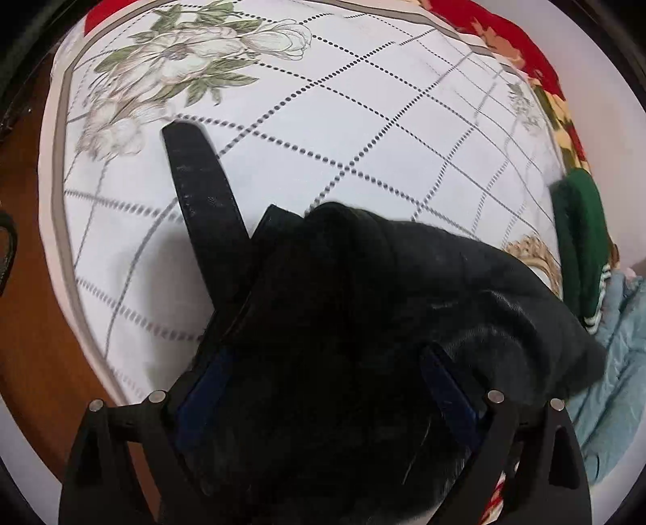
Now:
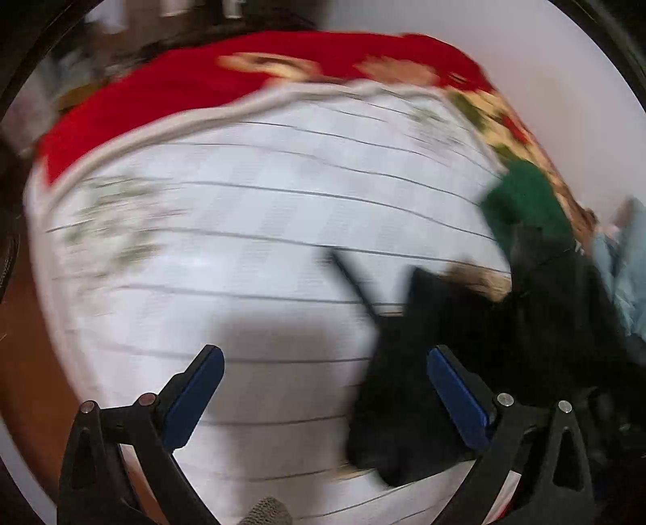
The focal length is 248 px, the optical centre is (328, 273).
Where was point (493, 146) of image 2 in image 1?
[560, 147]
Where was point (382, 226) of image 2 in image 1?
[489, 161]
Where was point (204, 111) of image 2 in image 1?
out of view
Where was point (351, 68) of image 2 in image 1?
[461, 21]
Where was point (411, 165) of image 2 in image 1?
[509, 123]
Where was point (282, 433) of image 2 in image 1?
hidden
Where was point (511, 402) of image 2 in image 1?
on the gripper
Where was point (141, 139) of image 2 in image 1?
out of view
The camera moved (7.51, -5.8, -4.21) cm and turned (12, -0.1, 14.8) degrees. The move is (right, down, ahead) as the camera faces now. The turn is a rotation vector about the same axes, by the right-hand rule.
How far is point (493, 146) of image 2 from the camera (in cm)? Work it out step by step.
Match in image 1: (560, 147)
Lens distortion: too large to triangulate
Depth by eye ≈ 42.5 cm
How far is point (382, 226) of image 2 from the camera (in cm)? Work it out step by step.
Match in image 1: (489, 161)
Lens distortion: too large to triangulate
Depth by eye ≈ 25.5 cm
